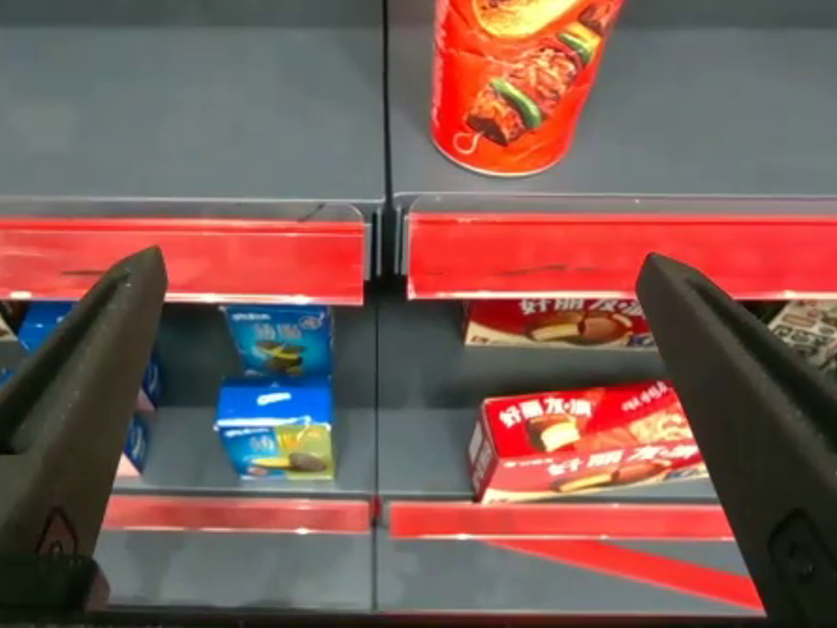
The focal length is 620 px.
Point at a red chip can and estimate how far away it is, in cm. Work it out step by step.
Location: (527, 55)
Edge pixels: (433, 58), (598, 64)
Span in pixels = sqrt((598 - 433)^2 + (64 - 58)^2) = 165 px
Real span: about 6.5 cm
Distance from the camera = focal length * real span / span in pixels = 620 * 6.5 / 165 = 24.4 cm
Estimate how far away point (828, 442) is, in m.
0.081
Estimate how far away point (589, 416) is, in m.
0.545
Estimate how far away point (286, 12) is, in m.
0.363
